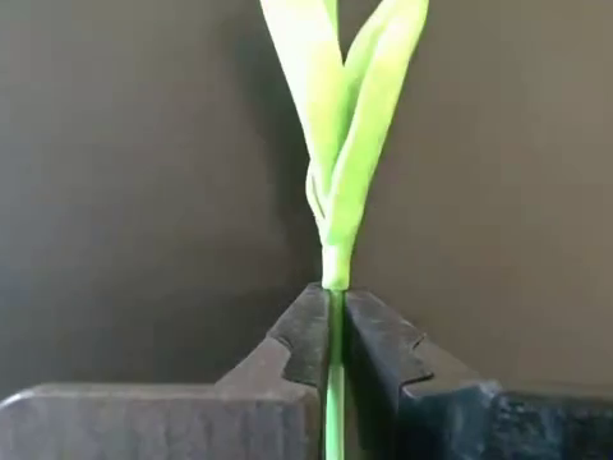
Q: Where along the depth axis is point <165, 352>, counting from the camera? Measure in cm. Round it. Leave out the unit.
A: 10
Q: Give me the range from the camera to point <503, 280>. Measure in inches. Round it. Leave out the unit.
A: 5
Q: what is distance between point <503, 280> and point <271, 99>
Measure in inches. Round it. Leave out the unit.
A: 4
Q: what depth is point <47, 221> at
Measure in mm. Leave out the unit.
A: 97
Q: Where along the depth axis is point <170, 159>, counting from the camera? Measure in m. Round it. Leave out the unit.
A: 0.11
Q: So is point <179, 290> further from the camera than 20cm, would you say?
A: no
